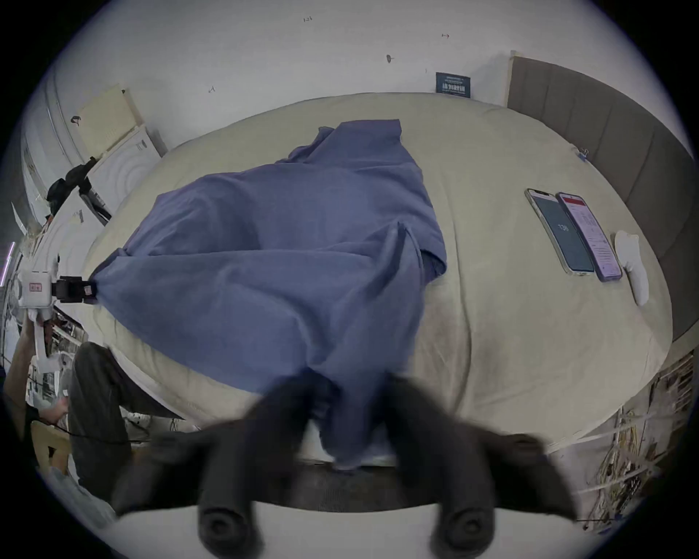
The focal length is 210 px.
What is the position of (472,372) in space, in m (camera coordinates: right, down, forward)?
(0.092, 0.069, 0.128)

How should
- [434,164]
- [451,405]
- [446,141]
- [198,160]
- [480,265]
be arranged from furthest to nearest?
[198,160]
[446,141]
[434,164]
[480,265]
[451,405]

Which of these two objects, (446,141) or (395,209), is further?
(446,141)

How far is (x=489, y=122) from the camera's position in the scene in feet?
1.176

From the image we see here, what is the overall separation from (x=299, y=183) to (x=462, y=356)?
24.7 centimetres

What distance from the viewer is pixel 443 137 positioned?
30.9 centimetres

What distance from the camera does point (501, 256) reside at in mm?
171

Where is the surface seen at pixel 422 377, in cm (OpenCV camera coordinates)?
(5.2, 7.0, 13.3)

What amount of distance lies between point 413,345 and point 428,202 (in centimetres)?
14.7

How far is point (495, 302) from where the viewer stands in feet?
0.494

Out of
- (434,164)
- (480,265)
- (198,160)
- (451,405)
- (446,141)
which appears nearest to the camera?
(451,405)

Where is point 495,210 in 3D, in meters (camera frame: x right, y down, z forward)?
(0.177, -0.084, 0.202)

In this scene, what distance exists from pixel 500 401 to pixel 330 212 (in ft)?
0.752

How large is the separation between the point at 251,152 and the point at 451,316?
0.495 m

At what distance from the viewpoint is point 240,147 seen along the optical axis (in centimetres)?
42.5

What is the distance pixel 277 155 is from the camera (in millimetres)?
337

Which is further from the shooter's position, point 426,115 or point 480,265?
point 426,115

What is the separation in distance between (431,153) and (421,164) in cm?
4.6

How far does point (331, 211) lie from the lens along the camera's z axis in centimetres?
20.5

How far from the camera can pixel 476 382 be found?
0.404ft

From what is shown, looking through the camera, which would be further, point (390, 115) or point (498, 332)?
point (390, 115)

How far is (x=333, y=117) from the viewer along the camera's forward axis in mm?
446

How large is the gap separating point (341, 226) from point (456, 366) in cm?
15.8
